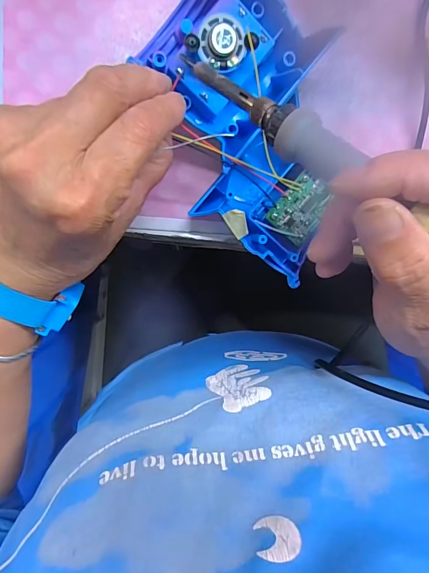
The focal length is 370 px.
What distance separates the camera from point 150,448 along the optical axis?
0.20 m

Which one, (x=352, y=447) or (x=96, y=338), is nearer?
(x=352, y=447)

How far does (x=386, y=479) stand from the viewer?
0.19 meters

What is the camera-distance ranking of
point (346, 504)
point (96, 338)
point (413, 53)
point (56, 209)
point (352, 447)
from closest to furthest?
point (56, 209) < point (346, 504) < point (352, 447) < point (413, 53) < point (96, 338)

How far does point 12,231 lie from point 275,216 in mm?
148

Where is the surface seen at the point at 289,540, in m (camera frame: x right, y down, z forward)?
(0.034, 0.114, 0.166)

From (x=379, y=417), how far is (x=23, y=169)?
0.720 feet

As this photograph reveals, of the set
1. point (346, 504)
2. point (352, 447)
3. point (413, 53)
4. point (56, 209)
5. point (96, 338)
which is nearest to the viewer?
point (56, 209)

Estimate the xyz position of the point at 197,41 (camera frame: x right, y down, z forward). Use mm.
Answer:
(-9, -129, 194)

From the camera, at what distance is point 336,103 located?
0.24 metres

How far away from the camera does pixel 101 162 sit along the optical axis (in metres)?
0.15

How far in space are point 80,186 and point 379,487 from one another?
199 mm

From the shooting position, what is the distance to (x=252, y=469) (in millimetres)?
199

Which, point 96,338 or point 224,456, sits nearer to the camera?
point 224,456

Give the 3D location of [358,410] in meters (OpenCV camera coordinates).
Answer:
(0.086, 0.074, 0.220)

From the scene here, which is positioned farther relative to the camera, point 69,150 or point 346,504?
point 346,504

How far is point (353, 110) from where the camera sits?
0.24 metres

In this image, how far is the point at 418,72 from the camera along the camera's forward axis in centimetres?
23.5

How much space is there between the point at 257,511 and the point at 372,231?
14.4 cm

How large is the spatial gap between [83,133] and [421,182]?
13.2 centimetres

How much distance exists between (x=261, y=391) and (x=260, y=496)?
6.7 cm

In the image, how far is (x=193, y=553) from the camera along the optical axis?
163 mm

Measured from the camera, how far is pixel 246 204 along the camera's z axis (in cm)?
23.1
